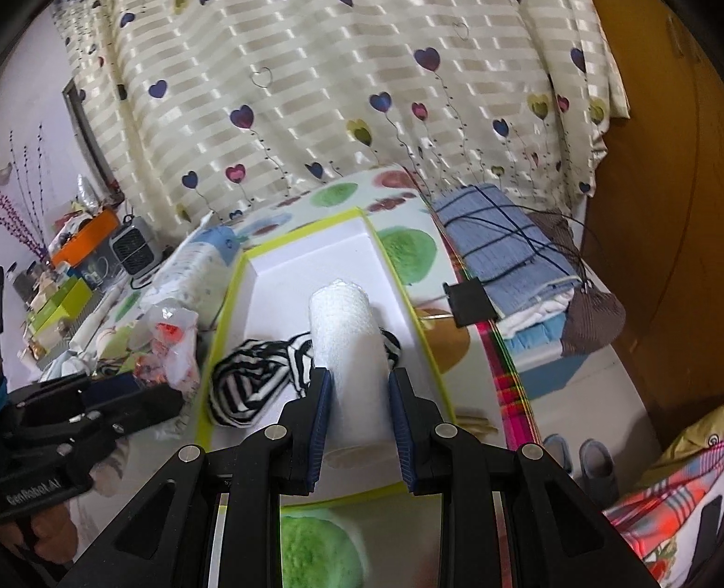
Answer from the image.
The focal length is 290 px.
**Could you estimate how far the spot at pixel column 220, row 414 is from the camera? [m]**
approximately 0.16 metres

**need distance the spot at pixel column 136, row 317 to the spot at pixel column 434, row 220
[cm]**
approximately 50 centimetres

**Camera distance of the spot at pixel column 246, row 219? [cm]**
approximately 54 centimetres

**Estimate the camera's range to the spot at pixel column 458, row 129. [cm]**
approximately 59 centimetres

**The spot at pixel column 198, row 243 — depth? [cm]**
approximately 30 centimetres

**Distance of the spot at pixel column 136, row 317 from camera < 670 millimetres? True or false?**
true

